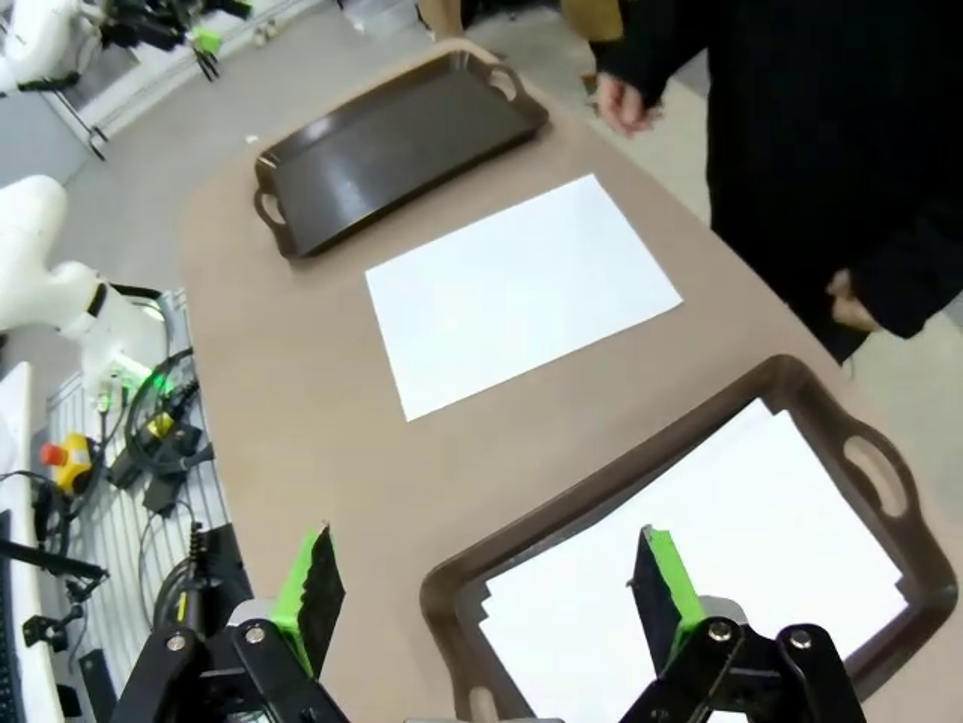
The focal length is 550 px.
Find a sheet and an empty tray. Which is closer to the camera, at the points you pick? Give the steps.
Sheet: pixel (519, 291), depth ≈ 56.1 cm
Empty tray: pixel (399, 143), depth ≈ 72.4 cm
Depths: 56.1 < 72.4
Closer: sheet
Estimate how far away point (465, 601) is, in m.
0.427
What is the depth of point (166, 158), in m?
2.813
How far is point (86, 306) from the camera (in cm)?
67.8
